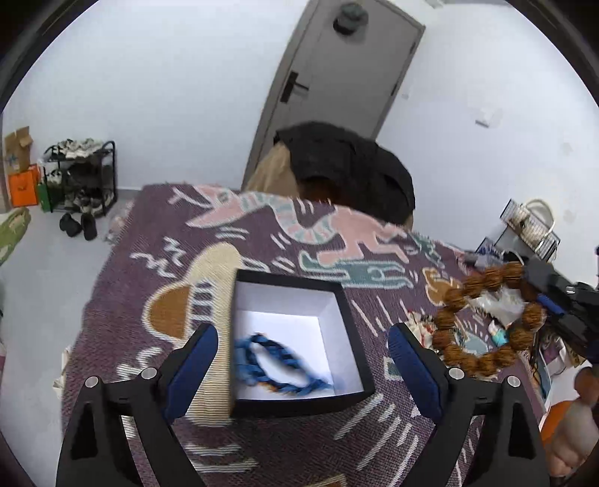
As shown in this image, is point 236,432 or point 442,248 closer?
point 236,432

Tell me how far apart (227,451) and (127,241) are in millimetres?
258

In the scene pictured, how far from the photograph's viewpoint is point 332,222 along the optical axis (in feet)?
1.404

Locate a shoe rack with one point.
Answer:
(83, 175)

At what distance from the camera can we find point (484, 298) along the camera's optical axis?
1.275 ft

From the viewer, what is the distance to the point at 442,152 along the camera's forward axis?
102.1 centimetres

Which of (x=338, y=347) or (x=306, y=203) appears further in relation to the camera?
(x=306, y=203)

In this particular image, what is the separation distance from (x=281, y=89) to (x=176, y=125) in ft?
2.375

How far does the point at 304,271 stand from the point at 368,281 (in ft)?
0.355

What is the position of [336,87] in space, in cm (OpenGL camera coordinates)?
(24.0, 117.9, -124.0)

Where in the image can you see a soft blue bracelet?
(279, 368)

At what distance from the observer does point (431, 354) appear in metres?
0.079

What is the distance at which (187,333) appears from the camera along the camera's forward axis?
18.8 centimetres

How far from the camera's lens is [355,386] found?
164 mm

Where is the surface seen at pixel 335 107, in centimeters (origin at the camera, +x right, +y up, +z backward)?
(23.5, 107.0, -134.8)

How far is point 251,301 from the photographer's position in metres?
0.222

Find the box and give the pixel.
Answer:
(239, 337)

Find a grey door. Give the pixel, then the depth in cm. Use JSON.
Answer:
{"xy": [333, 86], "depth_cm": 122.9}

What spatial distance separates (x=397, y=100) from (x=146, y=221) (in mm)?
1811

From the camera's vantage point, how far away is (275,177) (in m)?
0.561

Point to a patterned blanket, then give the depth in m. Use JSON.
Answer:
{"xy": [261, 239], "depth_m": 0.337}
